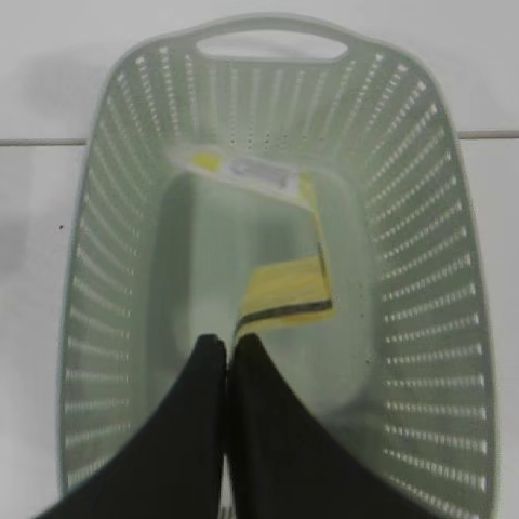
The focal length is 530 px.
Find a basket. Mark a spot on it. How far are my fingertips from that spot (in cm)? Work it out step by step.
Where the fingertips would meet: pixel (224, 350), depth ≈ 12.1 cm
Basket: pixel (394, 375), depth ≈ 26.1 cm
Ahead = object depth − fingertip depth = 26.1 − 12.1 = 14.0 cm
Right of the fingertips ≈ 8.2 cm
Down from the fingertips ≈ 4.1 cm
Total distance = √(ahead² + right² + down²) = √(14.0² + 8.2² + 4.1²) = 16.7 cm
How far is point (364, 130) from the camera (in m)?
0.27
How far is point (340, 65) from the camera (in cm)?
24.4
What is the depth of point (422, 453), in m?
0.22
